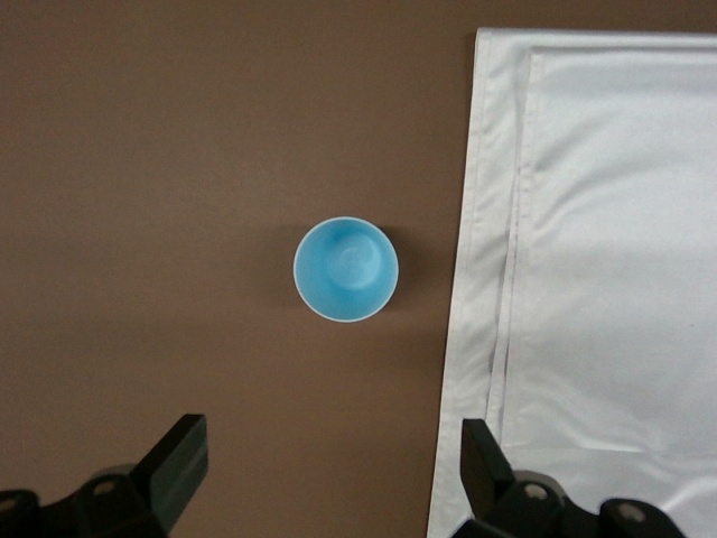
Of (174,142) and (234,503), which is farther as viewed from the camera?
(234,503)

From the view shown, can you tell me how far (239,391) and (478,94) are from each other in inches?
13.71

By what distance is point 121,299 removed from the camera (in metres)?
0.410

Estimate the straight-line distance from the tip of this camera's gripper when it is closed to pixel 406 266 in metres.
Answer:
0.247

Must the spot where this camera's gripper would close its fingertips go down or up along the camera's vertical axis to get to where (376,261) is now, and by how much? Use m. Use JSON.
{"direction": "up", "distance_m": 0.073}

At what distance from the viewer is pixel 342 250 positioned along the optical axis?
396 millimetres

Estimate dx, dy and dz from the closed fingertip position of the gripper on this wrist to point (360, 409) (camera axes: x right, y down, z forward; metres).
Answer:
(0.009, 0.067, 0.248)

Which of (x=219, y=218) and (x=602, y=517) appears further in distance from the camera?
(x=219, y=218)

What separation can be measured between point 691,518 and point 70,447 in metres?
0.601

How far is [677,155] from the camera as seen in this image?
1.218 feet

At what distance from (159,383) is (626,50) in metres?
0.515

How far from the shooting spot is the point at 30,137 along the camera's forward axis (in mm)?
397

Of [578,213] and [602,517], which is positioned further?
[578,213]

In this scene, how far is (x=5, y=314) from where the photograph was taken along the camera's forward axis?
0.415m

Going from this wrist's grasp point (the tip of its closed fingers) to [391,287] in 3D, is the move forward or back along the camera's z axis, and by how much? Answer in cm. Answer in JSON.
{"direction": "forward", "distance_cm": 15.9}

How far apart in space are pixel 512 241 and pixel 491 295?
0.051m

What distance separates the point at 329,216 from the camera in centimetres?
39.5

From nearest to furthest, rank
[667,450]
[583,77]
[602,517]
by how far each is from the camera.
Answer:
[602,517]
[583,77]
[667,450]

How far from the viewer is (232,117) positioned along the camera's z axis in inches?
15.29

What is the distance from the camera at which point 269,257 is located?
1.317 feet

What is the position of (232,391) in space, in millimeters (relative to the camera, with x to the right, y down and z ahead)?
(-124, 113, 415)

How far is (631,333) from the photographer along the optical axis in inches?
15.32

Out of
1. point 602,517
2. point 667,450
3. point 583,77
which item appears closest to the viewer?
point 602,517

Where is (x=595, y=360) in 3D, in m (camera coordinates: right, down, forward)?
(0.213, 0.079, 0.393)

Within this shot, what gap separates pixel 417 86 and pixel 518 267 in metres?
0.182

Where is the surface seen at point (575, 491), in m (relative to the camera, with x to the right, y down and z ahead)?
(0.201, 0.206, 0.406)

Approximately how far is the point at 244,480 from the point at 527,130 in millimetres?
419
